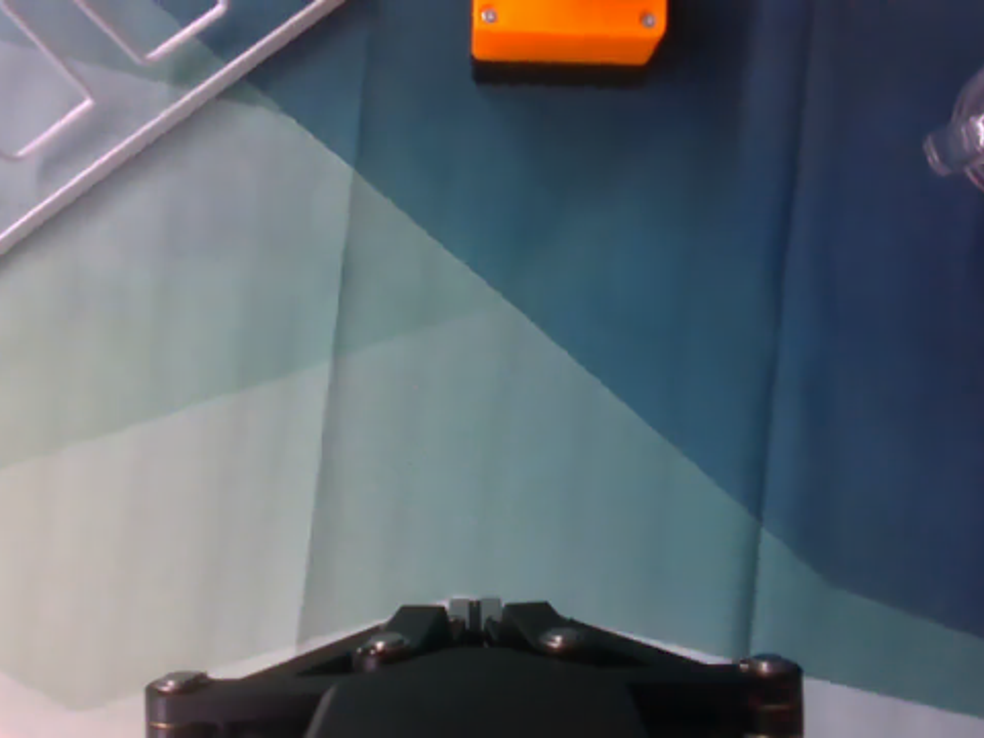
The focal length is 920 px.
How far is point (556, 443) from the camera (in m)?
0.43
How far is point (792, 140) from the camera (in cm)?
44.2
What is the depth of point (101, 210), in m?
0.43
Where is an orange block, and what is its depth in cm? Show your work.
Pixel: (593, 39)
Edge pixels: (472, 32), (663, 32)
Apparent size = 663 − 472 = 191 px
Physical size ≈ 7.8 cm
Depth = focal length × physical size / apparent size = 920 × 7.8 / 191 = 37.6 cm
